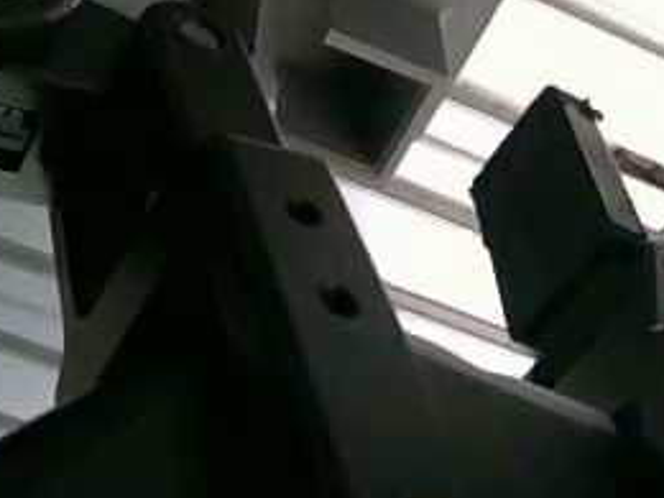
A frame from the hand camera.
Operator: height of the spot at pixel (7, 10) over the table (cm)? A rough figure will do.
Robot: about 17cm
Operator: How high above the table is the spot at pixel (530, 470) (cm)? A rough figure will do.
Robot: about 21cm
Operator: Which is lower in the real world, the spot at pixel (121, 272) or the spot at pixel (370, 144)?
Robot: the spot at pixel (370, 144)
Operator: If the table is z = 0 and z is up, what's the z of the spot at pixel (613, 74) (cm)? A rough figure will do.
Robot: about 0cm
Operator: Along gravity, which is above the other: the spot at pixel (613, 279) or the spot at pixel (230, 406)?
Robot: the spot at pixel (230, 406)
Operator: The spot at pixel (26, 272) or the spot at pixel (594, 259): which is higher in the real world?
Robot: the spot at pixel (594, 259)
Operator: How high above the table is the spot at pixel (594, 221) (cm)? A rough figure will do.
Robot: about 16cm
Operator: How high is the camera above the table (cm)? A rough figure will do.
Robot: about 26cm
